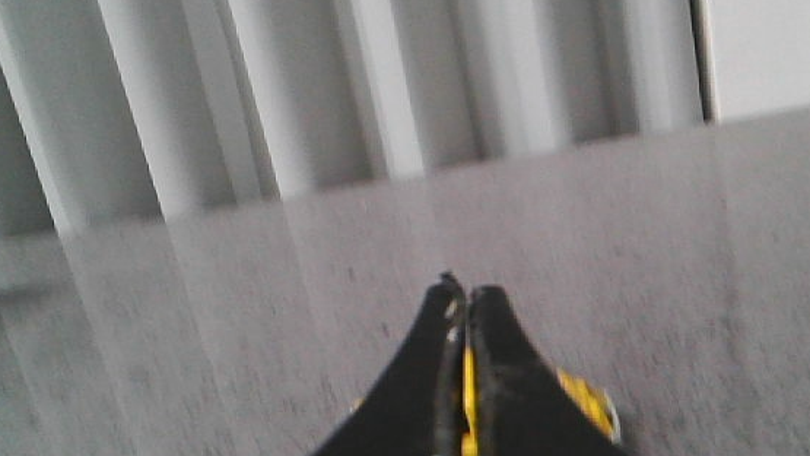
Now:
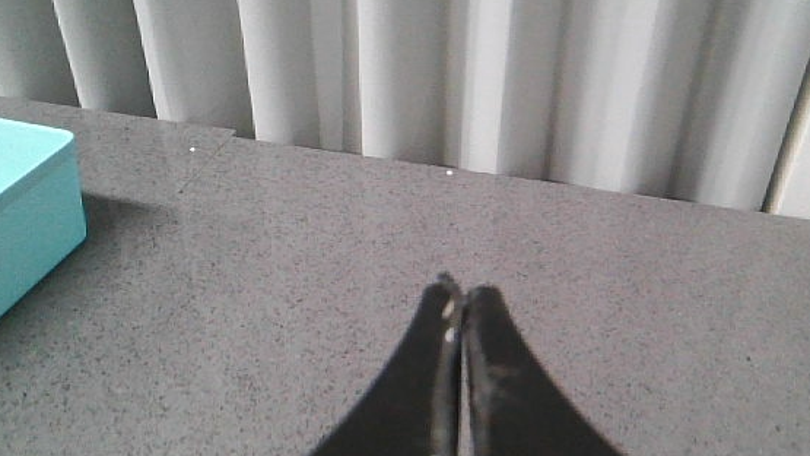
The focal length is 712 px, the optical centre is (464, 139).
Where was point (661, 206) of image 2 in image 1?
[607, 148]
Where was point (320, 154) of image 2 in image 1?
[236, 211]
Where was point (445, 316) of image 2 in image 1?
on the gripper
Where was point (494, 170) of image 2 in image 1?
[422, 170]
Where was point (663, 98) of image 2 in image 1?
[565, 34]
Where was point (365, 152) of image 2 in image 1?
[286, 199]
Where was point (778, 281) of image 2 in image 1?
[741, 156]
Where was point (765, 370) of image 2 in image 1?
[749, 210]
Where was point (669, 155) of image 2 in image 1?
[596, 102]
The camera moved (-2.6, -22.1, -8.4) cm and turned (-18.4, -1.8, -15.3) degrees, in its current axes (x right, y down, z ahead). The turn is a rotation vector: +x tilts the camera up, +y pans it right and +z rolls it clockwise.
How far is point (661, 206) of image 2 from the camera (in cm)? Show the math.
Match in image 1: (607, 148)
Lens distortion: small
With the camera's turn undone = (607, 148) rotated by (18.4, 1.8, 15.3) degrees = (660, -42)
Disparity in y = -42 - 206 = -248 px
Pixels from centre = -42 - 139 = -181 px
Depth = (focal length × move down - pixels from centre × move ahead) / disparity = (712 × (-22.1) - (-181) × (-8.4)) / (-248) = (-15735.2 - 1520.4) / (-248) = -17255.6 / (-248) = 69.6 cm
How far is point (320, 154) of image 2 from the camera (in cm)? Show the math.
Match in image 1: (236, 211)
Lens distortion: small
With the camera's turn undone = (236, 211) rotated by (18.4, 1.8, 15.3) degrees = (273, -80)
Disparity in y = -80 - 154 = -234 px
Pixels from centre = -80 - 139 = -219 px
Depth = (focal length × move down - pixels from centre × move ahead) / disparity = (712 × (-22.1) - (-219) × (-8.4)) / (-234) = (-15735.2 - 1839.6) / (-234) = -17574.8 / (-234) = 75.1 cm
